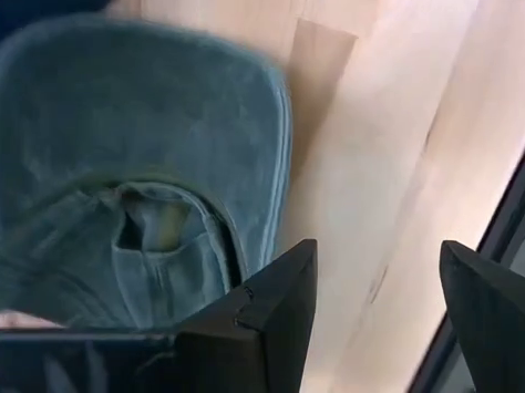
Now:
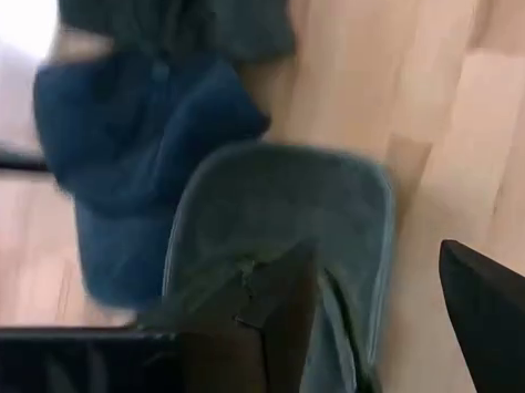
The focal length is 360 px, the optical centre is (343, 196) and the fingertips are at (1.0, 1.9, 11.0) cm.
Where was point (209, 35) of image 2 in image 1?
out of view
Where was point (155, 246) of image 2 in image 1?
out of view
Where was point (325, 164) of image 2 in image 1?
[204, 58]
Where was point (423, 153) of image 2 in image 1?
[343, 48]
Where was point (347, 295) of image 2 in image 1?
[233, 240]
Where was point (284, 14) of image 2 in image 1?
out of view
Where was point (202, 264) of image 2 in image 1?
[45, 196]
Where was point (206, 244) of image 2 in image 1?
[40, 166]
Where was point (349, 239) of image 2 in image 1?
[236, 167]
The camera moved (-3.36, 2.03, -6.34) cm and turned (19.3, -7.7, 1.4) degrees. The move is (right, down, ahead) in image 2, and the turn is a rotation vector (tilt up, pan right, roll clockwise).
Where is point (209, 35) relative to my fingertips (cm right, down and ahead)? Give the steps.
Match in image 1: out of view, so can't triangulate
Depth by eye ≈ 27.2 cm
Right of the camera ≈ -10.2 cm
Down from the camera ≈ -12.3 cm
From the fingertips = (right, down, depth) − fingertips = (-10.2, -12.3, 27.2) − (1.0, 1.9, 11.0) = (-11.2, -14.2, 16.2) cm
Would closing now pinch that exact spot? no
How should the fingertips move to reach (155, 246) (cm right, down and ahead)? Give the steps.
Match in image 1: out of view, so can't triangulate
Depth by eye ≈ 27.7 cm
Right of the camera = (x − centre x) × depth / focal length = (155 − 343) × 27.7 / 360 = -14.5 cm
Down from the camera = (y − centre y) × depth / focal length = (246 − 196) × 27.7 / 360 = 3.8 cm
From the fingertips = (right, down, depth) − fingertips = (-14.5, 3.8, 27.7) − (1.0, 1.9, 11.0) = (-15.5, 1.9, 16.7) cm
Would closing now pinch that exact spot? no
